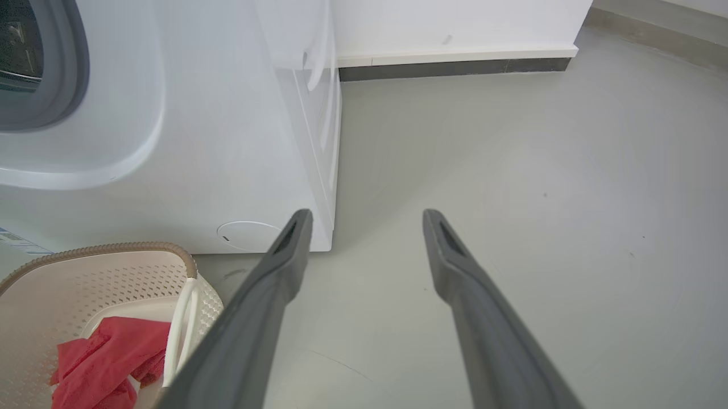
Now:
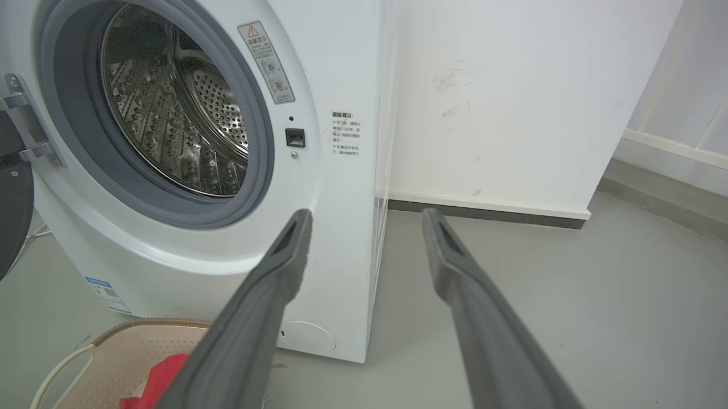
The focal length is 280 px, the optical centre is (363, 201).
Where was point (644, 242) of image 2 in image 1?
[634, 77]
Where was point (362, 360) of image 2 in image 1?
[327, 248]
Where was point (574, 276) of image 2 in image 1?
[558, 123]
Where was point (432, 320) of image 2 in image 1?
[404, 194]
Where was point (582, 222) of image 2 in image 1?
[568, 61]
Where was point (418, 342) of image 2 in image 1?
[390, 219]
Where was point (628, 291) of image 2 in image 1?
[615, 131]
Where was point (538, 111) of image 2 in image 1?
out of view
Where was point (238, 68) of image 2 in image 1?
out of view
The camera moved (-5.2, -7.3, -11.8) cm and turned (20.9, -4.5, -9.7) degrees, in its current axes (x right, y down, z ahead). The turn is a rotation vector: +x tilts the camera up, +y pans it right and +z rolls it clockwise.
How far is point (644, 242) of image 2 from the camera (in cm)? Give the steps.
Same point in image 1: (634, 77)
Lens distortion: too large to triangulate
Depth by eye ≈ 90.4 cm
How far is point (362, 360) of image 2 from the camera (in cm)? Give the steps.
Same point in image 1: (327, 248)
Lens distortion: small
Corrected for the turn = (327, 248) rotated by (-20.9, 4.5, 9.7) degrees = (328, 358)
Shift in x = 328 - 362 = -34 px
Pixels from centre = 328 - 363 = -35 px
Depth = (focal length × move right - pixels from centre × move ahead) / shift = (280 × (-5.2) - (-35) × (-11.8)) / (-34) = (-1456 - 413) / (-34) = -1869 / (-34) = 55.0 cm
